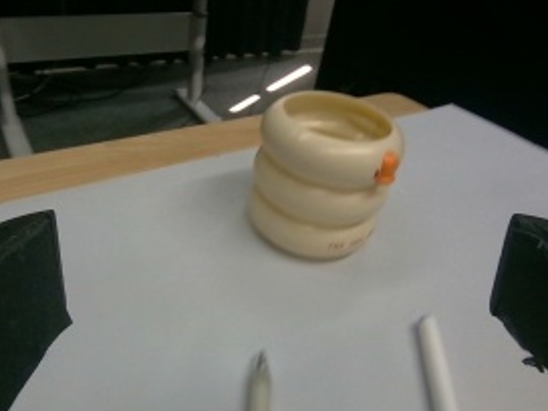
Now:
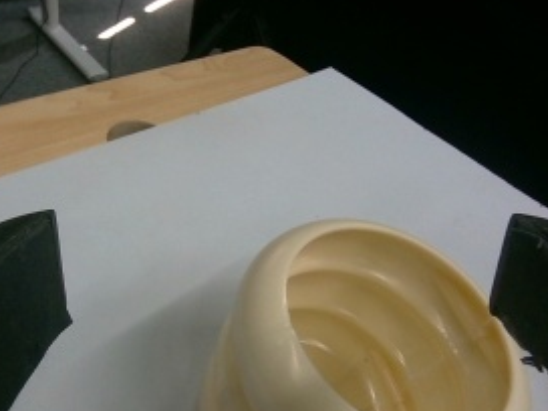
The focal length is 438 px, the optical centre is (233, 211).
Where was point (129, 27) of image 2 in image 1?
[256, 102]
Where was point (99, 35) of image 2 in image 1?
[231, 108]
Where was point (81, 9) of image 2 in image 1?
[216, 89]
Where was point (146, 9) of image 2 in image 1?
[268, 88]
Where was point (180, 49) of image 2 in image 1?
hidden
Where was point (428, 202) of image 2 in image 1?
[535, 188]
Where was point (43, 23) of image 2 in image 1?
[187, 99]
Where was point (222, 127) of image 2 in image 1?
hidden
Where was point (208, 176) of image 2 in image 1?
hidden
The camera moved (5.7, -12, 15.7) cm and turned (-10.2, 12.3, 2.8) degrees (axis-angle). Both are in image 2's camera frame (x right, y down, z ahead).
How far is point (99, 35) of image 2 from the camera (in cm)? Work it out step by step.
In image 1: (231, 108)
Lens distortion: small
Corrected for the turn = (231, 108) rotated by (10.2, -12.3, -2.8) degrees = (124, 19)
Shift in x = 124 - 99 = 25 px
Pixels from centre = 124 - 233 = -109 px
Depth = (focal length * move right - pixels from centre * move ahead) / shift = (438 * 5.7 - (-109) * 15.7) / 25 = (2496.6 - (-1711.3)) / 25 = 4207.9 / 25 = 168.3 cm
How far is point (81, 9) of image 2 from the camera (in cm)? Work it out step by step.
In image 1: (216, 89)
Lens distortion: small
Corrected for the turn = (216, 89) rotated by (10.2, -12.3, -2.8) degrees = (106, -3)
Shift in x = 106 - 81 = 25 px
Pixels from centre = 106 - 233 = -127 px
Depth = (focal length * move right - pixels from centre * move ahead) / shift = (438 * 5.7 - (-127) * 15.7) / 25 = (2496.6 - (-1993.9)) / 25 = 4490.5 / 25 = 179.6 cm
